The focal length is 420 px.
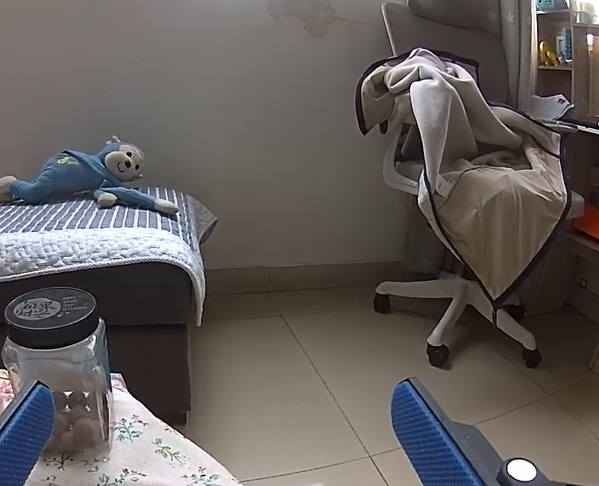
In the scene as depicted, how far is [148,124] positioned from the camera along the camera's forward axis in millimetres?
1105

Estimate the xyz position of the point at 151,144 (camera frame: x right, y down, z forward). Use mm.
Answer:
(-417, -292, 1125)

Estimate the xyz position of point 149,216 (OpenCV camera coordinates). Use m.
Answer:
(-0.277, -0.051, 0.740)

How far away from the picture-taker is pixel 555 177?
93.5cm

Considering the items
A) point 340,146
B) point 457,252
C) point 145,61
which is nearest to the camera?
point 457,252

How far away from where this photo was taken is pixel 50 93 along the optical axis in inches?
38.16

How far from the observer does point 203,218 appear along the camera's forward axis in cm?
106.5

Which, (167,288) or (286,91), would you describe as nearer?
(167,288)

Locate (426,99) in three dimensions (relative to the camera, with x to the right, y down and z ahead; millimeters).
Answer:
(299, -326, 886)

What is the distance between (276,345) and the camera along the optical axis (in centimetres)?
107.5

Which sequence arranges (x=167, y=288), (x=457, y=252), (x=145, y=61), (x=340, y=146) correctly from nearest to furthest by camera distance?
1. (x=167, y=288)
2. (x=457, y=252)
3. (x=145, y=61)
4. (x=340, y=146)

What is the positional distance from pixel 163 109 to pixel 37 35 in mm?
447

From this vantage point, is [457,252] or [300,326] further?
[300,326]

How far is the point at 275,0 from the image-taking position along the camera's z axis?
112.0cm

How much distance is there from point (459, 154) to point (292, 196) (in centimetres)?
56.7

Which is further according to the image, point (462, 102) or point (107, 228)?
point (462, 102)

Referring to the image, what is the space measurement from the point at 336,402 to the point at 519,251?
0.534 meters

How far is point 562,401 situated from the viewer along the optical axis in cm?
89.3

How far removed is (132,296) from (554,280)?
1476 millimetres

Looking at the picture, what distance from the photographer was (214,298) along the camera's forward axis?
1.293 meters

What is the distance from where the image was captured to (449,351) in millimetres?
1112

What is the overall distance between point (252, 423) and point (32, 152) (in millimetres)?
949

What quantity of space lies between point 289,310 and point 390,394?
0.457 m
